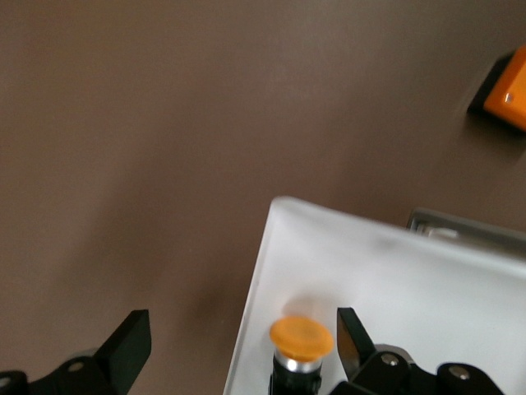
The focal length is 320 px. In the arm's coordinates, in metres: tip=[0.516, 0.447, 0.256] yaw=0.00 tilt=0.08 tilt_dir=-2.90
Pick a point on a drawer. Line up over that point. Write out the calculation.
Drawer: at (394, 280)
Spot straight below the gripper: (253, 281)
Error right in the picture ≈ 0.088 m
Error up in the picture ≈ 0.005 m
Picture right, in the arm's axes = (cos(yaw), sin(yaw)) = (cos(0.00), sin(0.00)) = (1.000, 0.000)
Picture up, in the arm's axes = (-sin(yaw), cos(yaw)) = (0.000, 1.000)
Move = error right × picture right + error up × picture up = 0.088 × (1.000, 0.000) + 0.005 × (0.000, 1.000) = (0.088, 0.005) m
Goal = tip + move = (0.516, 0.447) + (0.088, 0.005) = (0.604, 0.452) m
Length of the move = √(0.088² + 0.005²) = 0.088 m
Lined up before moving (within 0.02 m)? 0.088 ≥ 0.02, so no
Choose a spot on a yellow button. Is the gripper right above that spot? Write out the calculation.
Yellow button: at (301, 344)
Spot straight below the gripper: (253, 281)
Error right in the picture ≈ 0.031 m
Error up in the picture ≈ -0.032 m
Picture right, in the arm's axes = (cos(yaw), sin(yaw)) = (cos(0.00), sin(0.00)) = (1.000, 0.000)
Picture up, in the arm's axes = (-sin(yaw), cos(yaw)) = (0.000, 1.000)
Move = error right × picture right + error up × picture up = 0.031 × (1.000, 0.000) + (-0.032) × (0.000, 1.000) = (0.031, -0.032) m
Goal = tip + move = (0.516, 0.447) + (0.031, -0.032) = (0.547, 0.415) m
Length of the move = √(0.031² + (-0.032)²) = 0.045 m
Lined up (within 0.02 m)? 0.045 ≥ 0.02, so no
